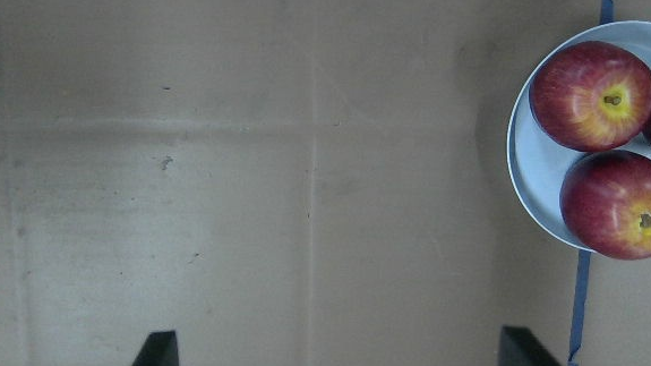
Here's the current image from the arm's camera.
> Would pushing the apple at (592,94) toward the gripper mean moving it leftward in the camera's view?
yes
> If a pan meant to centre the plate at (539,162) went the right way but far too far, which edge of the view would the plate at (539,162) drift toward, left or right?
left
